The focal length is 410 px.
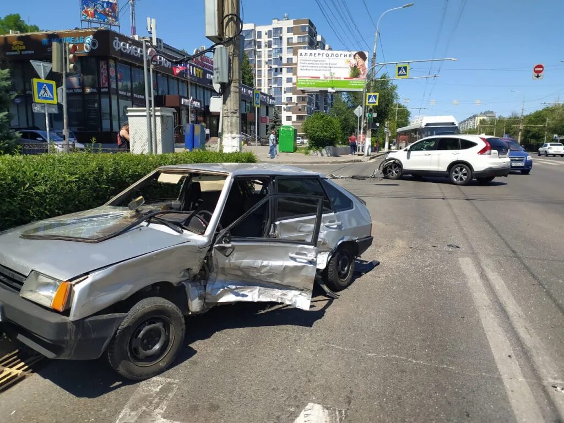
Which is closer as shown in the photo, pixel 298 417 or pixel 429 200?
pixel 298 417

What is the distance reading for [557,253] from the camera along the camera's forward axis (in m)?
6.55

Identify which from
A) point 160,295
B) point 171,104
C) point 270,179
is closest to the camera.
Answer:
point 160,295

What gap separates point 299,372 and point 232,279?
95 cm

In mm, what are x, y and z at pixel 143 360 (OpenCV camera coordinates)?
(-1018, 1095, 3049)

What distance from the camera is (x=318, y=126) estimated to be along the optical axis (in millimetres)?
31656

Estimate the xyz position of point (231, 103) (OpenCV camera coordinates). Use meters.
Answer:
(-1.42, -3.06, 11.71)

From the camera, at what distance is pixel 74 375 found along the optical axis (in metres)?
3.17

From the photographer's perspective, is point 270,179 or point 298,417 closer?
point 298,417

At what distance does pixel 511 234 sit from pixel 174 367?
22.9 feet

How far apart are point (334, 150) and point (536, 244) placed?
2635 cm

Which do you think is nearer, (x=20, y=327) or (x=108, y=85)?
(x=20, y=327)

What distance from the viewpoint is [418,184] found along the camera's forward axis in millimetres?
16047

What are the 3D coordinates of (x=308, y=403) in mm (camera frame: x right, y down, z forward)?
(183, 1316, 2844)

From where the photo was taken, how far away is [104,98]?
29.0 metres

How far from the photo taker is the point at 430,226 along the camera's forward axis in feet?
28.6

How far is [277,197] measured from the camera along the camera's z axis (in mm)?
4121

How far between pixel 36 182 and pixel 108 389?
2.98 m

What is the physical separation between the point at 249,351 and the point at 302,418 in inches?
37.0

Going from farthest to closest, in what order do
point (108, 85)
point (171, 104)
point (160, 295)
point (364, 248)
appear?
point (171, 104)
point (108, 85)
point (364, 248)
point (160, 295)

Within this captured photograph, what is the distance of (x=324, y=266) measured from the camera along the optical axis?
4633 millimetres

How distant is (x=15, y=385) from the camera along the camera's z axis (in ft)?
10.0

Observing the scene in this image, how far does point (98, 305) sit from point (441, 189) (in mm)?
13795
